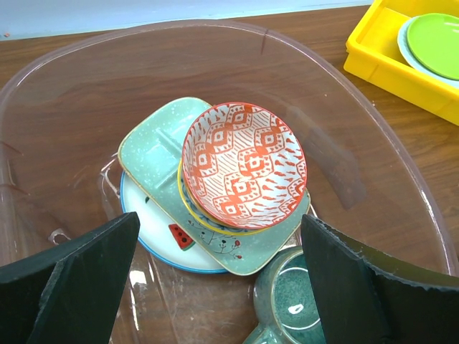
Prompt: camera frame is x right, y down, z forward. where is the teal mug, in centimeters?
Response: 6.0, 15.7, 32.2

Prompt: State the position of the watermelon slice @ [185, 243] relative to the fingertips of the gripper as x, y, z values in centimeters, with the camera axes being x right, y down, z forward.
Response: -4.5, 5.1, 15.6

